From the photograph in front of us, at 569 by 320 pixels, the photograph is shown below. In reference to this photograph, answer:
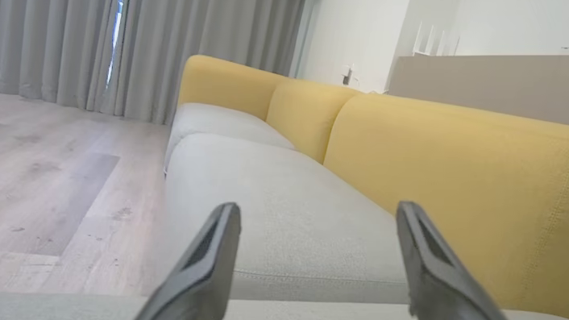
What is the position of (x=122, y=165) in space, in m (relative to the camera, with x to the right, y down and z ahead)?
(-0.825, 0.032, 2.078)

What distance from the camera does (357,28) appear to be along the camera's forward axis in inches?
94.06

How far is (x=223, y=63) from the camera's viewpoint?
2.796 m

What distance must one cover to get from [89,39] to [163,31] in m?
0.567

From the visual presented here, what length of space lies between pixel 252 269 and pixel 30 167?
5.080 feet

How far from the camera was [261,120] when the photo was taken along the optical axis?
2582 millimetres

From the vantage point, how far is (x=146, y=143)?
2667 millimetres

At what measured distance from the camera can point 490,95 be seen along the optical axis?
1.287m

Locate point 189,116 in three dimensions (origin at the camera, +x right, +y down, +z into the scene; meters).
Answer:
(-0.464, -0.213, 2.012)

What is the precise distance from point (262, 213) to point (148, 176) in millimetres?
1394

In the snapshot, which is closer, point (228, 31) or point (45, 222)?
point (45, 222)

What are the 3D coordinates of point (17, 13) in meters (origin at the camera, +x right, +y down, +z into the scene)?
(-1.994, -1.097, 3.106)

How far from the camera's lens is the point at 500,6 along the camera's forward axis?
1674 mm

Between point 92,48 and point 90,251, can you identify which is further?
point 92,48

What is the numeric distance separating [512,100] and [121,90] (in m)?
3.033

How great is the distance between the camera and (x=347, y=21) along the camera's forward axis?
8.395ft

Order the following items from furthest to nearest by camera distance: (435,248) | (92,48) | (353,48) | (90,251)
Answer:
(92,48)
(353,48)
(90,251)
(435,248)

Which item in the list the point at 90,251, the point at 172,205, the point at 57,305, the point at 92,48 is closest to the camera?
the point at 57,305

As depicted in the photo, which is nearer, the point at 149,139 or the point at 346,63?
the point at 346,63

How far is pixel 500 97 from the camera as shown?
48.66 inches

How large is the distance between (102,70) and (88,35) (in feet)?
0.903

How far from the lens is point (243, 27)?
11.575 ft

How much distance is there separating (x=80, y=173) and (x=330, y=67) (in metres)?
1.675
